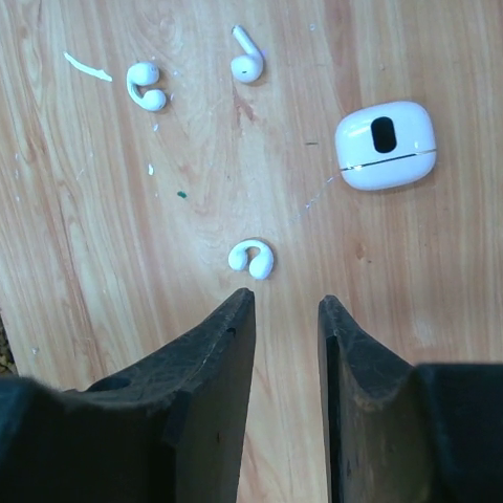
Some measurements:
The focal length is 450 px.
Prompt: how far forward along the gripper's pointing direction is the smooth white oval charging case at (386, 144) relative to the finger tips
Response: 11.5cm

Prompt: Relative to my fingertips, how far to the side is the smooth white oval charging case at (386, 144)?
Response: right 5.0cm

